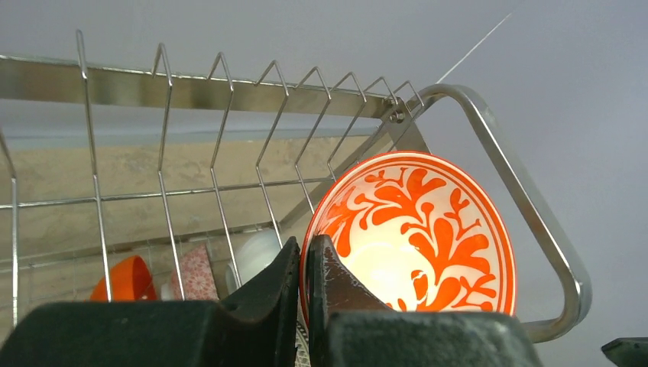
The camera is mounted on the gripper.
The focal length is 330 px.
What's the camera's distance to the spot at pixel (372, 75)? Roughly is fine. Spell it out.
six hundred sixty-eight millimetres

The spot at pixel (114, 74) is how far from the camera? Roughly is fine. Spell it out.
one hundred fifty-nine millimetres

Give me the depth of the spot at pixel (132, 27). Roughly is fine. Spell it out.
three hundred ninety-one millimetres

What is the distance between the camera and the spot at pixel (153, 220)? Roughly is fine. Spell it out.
four hundred eighty-two millimetres

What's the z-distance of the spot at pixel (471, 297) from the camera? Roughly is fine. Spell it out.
one hundred sixty-seven millimetres

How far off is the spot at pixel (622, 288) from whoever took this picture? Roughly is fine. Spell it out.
five hundred sixty-five millimetres

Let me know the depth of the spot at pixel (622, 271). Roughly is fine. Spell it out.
five hundred sixty-three millimetres

